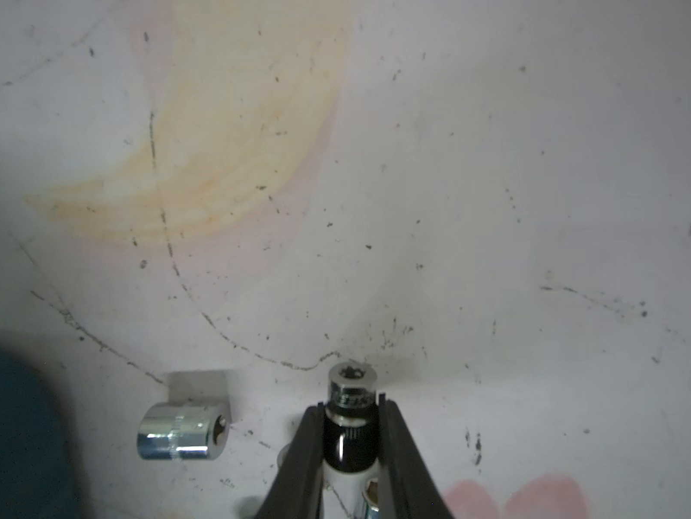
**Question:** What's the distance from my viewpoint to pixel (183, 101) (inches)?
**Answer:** 4.0 inches.

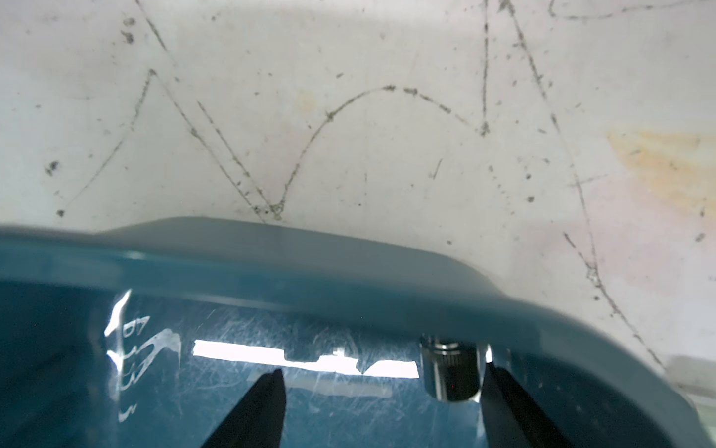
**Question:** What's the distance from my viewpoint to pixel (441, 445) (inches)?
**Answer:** 4.8 inches.

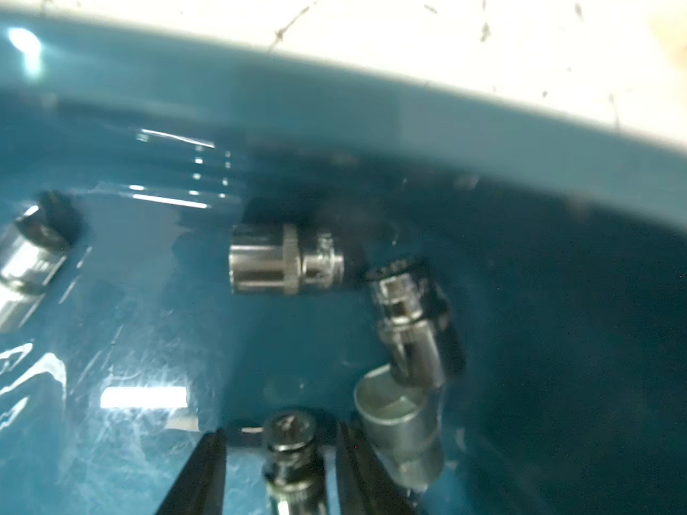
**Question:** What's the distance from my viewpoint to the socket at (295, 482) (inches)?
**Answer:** 3.7 inches.

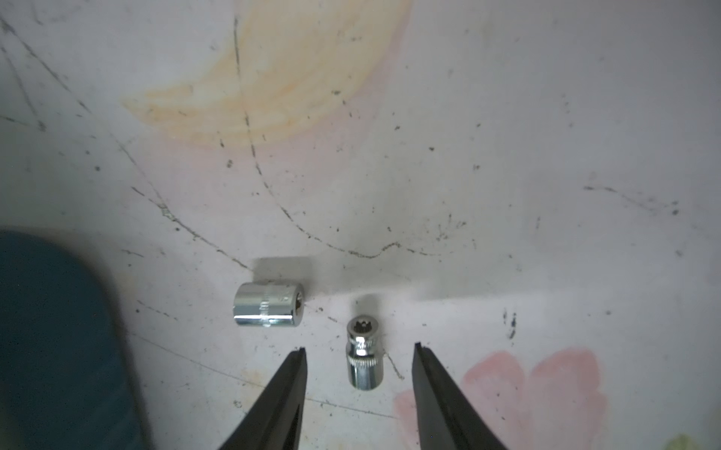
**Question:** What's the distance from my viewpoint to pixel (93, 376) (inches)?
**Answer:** 4.4 inches.

